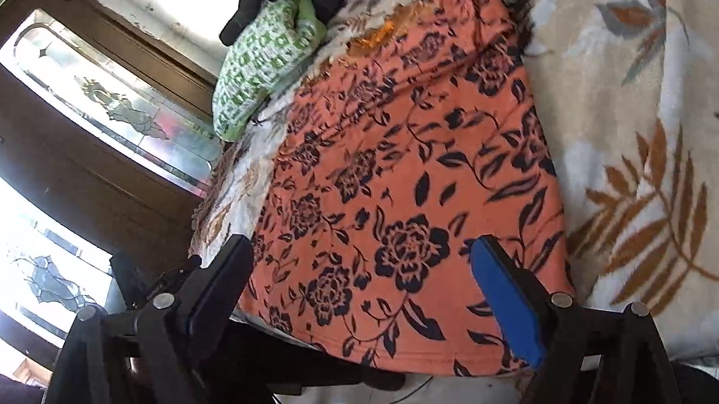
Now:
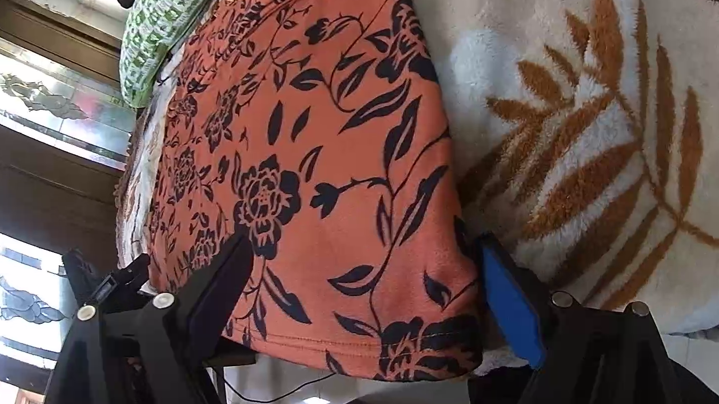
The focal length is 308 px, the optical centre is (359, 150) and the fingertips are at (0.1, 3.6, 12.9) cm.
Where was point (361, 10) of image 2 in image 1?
[495, 109]
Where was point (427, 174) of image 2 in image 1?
[550, 236]
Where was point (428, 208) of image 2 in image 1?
[549, 257]
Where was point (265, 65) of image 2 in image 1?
[405, 138]
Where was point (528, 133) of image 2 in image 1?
[608, 212]
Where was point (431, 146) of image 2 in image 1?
[553, 218]
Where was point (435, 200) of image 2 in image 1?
[554, 253]
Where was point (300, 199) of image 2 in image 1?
[449, 249]
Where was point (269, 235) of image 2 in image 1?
[415, 274]
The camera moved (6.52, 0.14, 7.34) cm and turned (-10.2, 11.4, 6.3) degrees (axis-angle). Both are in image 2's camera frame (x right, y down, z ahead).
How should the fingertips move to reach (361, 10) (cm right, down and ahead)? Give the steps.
Same point in image 1: (495, 109)
Lens distortion: too large to triangulate
Depth by eye ≈ 20.5 cm
Right of the camera ≈ 0.2 cm
Down from the camera ≈ -10.1 cm
Offset = (right, down, depth) - fingertips = (0.2, -10.1, 20.5) - (0.1, 3.6, 12.9) = (0.1, -13.7, 7.6) cm
Would the fingertips close on that exact spot? no
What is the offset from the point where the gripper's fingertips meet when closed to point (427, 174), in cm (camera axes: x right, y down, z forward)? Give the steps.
Same point in image 1: (550, 236)
Lens distortion: too large to triangulate
Depth by eye ≈ 12.3 cm
Right of the camera = (x - centre x) × depth / focal length = (427 - 359) × 12.3 / 308 = 2.7 cm
Down from the camera = (y - centre y) × depth / focal length = (174 - 150) × 12.3 / 308 = 1.0 cm
Offset = (right, down, depth) - fingertips = (2.7, 1.0, 12.3) - (0.1, 3.6, 12.9) = (2.6, -2.6, -0.6) cm
Would the fingertips close on that exact spot? no
